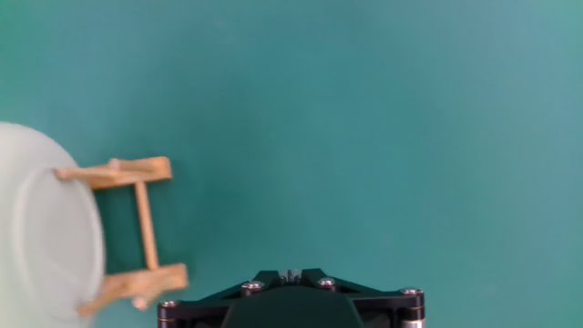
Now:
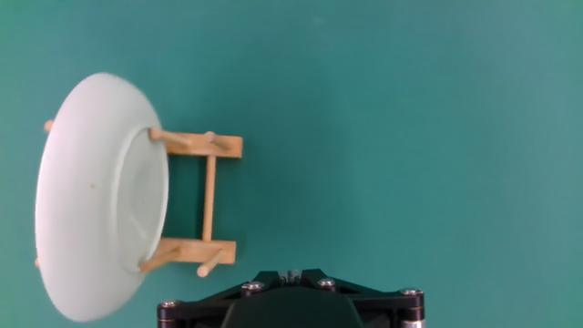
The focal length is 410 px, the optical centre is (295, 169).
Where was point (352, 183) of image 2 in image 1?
[287, 178]
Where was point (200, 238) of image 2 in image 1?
[147, 268]
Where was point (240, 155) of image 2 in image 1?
[168, 175]
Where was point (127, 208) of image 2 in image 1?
[43, 256]
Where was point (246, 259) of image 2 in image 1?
[198, 279]
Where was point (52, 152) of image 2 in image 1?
out of view
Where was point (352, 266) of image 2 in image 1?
[305, 260]
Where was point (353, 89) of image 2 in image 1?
[269, 86]
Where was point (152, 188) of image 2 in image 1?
[74, 229]
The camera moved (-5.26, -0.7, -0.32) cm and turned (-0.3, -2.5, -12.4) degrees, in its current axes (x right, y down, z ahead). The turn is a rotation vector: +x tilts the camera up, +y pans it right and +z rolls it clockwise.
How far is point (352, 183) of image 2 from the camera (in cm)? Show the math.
Match in image 1: (287, 178)
Lens distortion: small
Without the rotation = (287, 178) rotated by (0.3, 2.5, 12.4) degrees = (303, 176)
Shift in x = 303 - 352 = -49 px
Pixels from centre = 303 - 295 = 8 px
Depth = (focal length × move right - pixels from centre × move ahead) / shift = (410 × (-5.26) - 8 × (-0.32)) / (-49) = (-2156.6 - (-2.56)) / (-49) = -2154.04 / (-49) = 44.0 cm
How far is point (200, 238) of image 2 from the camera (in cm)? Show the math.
Match in image 1: (147, 268)
Lens distortion: small
Without the rotation = (147, 268) rotated by (0.3, 2.5, 12.4) degrees = (150, 233)
Shift in x = 150 - 200 = -50 px
Pixels from centre = 150 - 295 = -145 px
Depth = (focal length × move right - pixels from centre × move ahead) / shift = (410 × (-5.26) - (-145) × (-0.32)) / (-50) = (-2156.6 - 46.4) / (-50) = -2203 / (-50) = 44.1 cm
